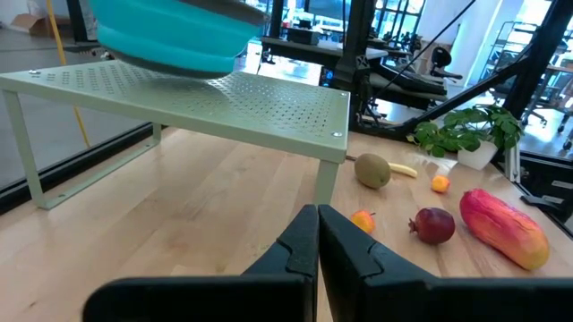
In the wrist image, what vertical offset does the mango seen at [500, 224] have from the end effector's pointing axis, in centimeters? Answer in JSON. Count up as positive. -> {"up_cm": -14.3}
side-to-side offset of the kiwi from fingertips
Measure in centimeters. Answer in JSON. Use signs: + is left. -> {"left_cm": -12.5}
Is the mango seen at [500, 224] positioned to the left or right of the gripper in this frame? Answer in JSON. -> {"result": "right"}
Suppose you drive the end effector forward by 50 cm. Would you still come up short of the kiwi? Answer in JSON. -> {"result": false}
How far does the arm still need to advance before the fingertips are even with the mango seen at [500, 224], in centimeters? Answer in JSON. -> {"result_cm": 22.3}
